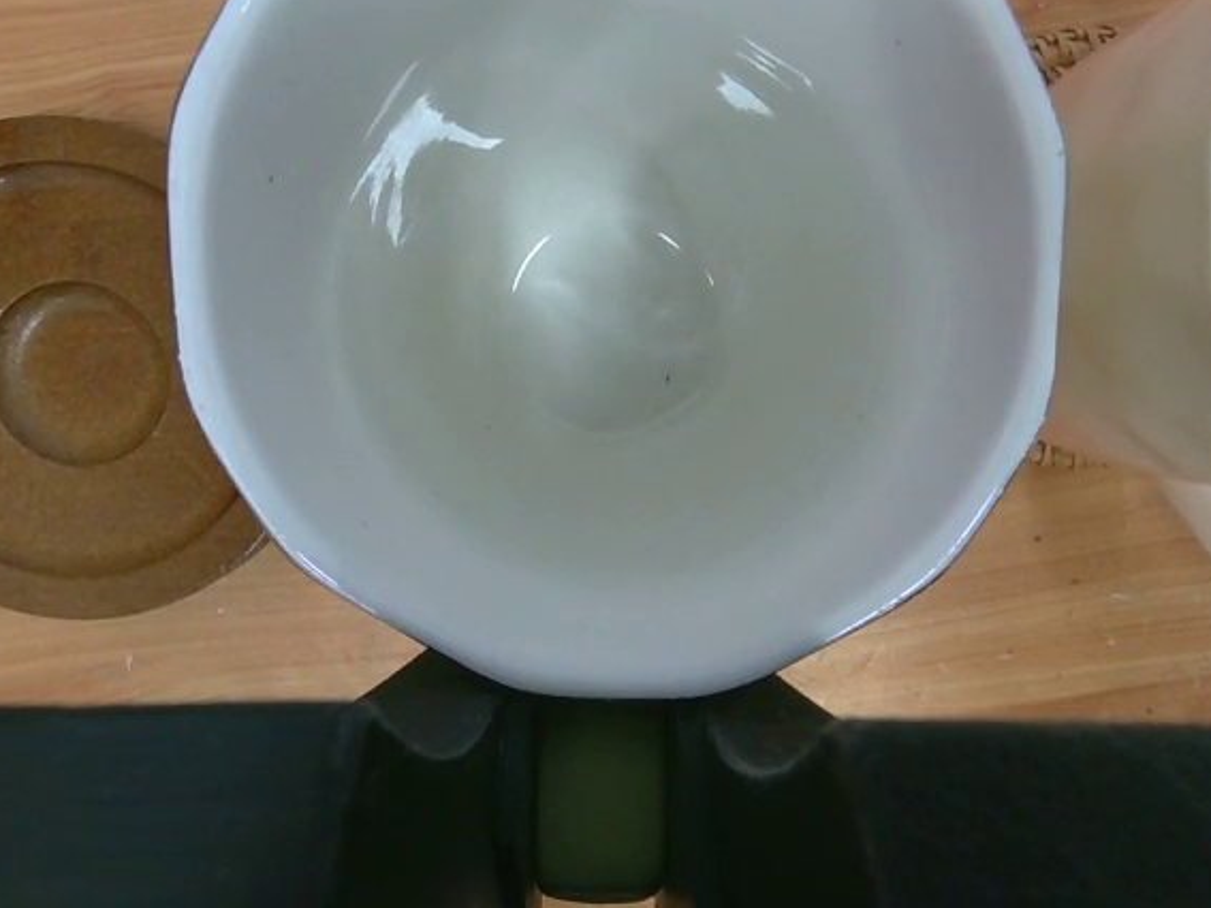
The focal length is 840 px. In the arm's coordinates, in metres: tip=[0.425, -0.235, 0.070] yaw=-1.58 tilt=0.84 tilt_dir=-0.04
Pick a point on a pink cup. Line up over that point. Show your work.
Pink cup: at (1182, 231)
Going straight down, the gripper lands at: (602, 577)
Gap right in the picture ≈ 0.072 m
Gap up in the picture ≈ 0.053 m
Picture right, in the arm's axes = (cos(yaw), sin(yaw)) = (cos(-1.58), sin(-1.58)) = (-0.009, -1.000)
Picture up, in the arm's axes = (-sin(yaw), cos(yaw)) = (1.000, -0.009)
Move = gap right * picture right + gap up * picture up = 0.072 * (-0.009, -1.000) + 0.053 * (1.000, -0.009) = (0.052, -0.072) m
Target = tip + move = (0.425, -0.235) + (0.052, -0.072) = (0.477, -0.307) m
Distance to move = sqrt(0.052^2 + (-0.072)^2) = 0.089 m
Lined up to begin with (within 0.02 m)? 0.089 >= 0.02, so no
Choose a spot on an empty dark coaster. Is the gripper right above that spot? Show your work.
Empty dark coaster: at (63, 372)
Going straight down, the gripper lands at: (602, 577)
Gap right in the picture ≈ -0.121 m
Gap up in the picture ≈ 0.037 m
Picture right, in the arm's axes = (cos(yaw), sin(yaw)) = (cos(-1.58), sin(-1.58)) = (-0.009, -1.000)
Picture up, in the arm's axes = (-sin(yaw), cos(yaw)) = (1.000, -0.009)
Move = gap right * picture right + gap up * picture up = -0.121 * (-0.009, -1.000) + 0.037 * (1.000, -0.009) = (0.038, 0.121) m
Target = tip + move = (0.425, -0.235) + (0.038, 0.121) = (0.463, -0.114) m
Distance to move = sqrt(0.038^2 + 0.121^2) = 0.127 m
Lined up (within 0.02 m)? 0.127 >= 0.02, so no
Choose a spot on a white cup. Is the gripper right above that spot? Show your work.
White cup: at (614, 274)
Going straight down, the gripper lands at: (602, 577)
Gap right in the picture ≈ 0.001 m
Gap up in the picture ≈ 0.052 m
Picture right, in the arm's axes = (cos(yaw), sin(yaw)) = (cos(-1.58), sin(-1.58)) = (-0.009, -1.000)
Picture up, in the arm's axes = (-sin(yaw), cos(yaw)) = (1.000, -0.009)
Move = gap right * picture right + gap up * picture up = 0.001 * (-0.009, -1.000) + 0.052 * (1.000, -0.009) = (0.052, -0.001) m
Target = tip + move = (0.425, -0.235) + (0.052, -0.001) = (0.477, -0.236) m
Distance to move = sqrt(0.052^2 + (-0.001)^2) = 0.052 m
Lined up (within 0.02 m)? 0.052 >= 0.02, so no
